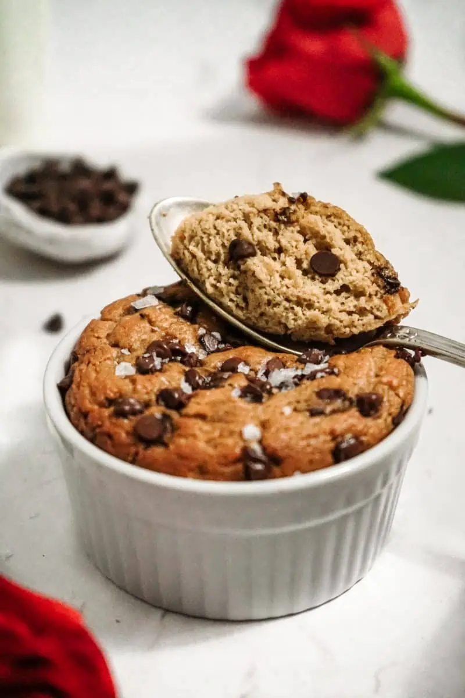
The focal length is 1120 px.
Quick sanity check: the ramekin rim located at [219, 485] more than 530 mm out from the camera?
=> Nope
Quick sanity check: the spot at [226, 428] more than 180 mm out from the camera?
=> Yep
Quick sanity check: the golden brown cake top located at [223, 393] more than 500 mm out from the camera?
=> Nope
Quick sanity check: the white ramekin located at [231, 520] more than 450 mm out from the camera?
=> Nope
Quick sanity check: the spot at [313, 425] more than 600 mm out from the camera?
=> Nope
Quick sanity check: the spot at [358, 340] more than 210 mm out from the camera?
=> Yep
